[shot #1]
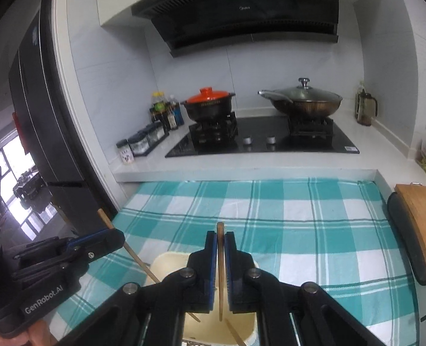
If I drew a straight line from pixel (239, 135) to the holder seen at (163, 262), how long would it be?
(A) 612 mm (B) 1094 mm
(A) 612 mm

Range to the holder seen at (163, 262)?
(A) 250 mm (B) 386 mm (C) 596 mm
(A) 250 mm

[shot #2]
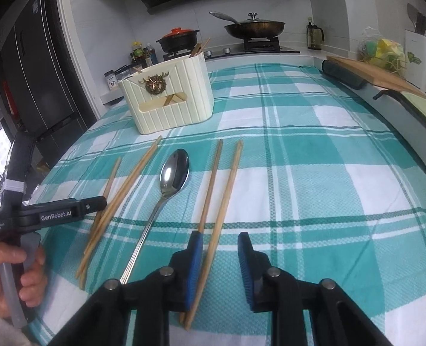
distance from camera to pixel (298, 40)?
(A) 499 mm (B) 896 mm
(B) 896 mm

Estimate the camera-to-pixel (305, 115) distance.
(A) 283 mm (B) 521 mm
(A) 283 mm

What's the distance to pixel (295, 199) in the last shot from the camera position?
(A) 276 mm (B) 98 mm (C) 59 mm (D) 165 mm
(D) 165 mm

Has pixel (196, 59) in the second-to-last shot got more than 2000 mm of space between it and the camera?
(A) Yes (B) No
(B) No

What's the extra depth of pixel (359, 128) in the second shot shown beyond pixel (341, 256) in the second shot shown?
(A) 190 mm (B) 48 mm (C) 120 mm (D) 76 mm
(C) 120 mm

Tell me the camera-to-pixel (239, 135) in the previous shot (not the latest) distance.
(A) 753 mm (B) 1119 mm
(A) 753 mm

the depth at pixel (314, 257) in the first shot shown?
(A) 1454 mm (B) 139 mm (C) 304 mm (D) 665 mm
(C) 304 mm

